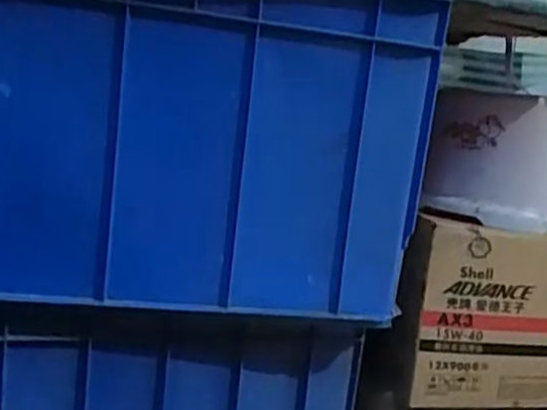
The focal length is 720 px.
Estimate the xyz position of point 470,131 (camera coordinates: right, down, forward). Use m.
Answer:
(0.282, -0.105, 1.004)

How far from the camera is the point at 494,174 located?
0.987 metres

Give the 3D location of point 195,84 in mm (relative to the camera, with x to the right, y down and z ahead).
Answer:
(-82, -130, 789)

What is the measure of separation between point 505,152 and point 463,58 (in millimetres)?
429

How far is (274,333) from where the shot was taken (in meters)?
0.857

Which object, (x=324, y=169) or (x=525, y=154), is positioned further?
(x=525, y=154)

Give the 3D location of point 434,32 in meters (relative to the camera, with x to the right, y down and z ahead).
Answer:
(0.181, -0.195, 0.793)

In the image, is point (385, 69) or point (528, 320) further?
point (528, 320)

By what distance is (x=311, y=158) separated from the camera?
0.868 meters

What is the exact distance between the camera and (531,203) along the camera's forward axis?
969 mm

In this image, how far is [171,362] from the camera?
2.874 feet

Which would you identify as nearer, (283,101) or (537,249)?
(283,101)

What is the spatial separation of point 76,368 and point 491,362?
0.523 metres

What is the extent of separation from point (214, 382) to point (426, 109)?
0.418 m

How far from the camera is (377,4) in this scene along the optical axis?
801 millimetres

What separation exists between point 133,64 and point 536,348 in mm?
637

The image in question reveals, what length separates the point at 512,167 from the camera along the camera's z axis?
975 millimetres

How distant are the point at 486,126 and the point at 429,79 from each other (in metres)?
0.216

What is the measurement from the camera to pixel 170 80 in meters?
0.805

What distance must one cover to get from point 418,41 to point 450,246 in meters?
0.280

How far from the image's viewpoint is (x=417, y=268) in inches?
36.48
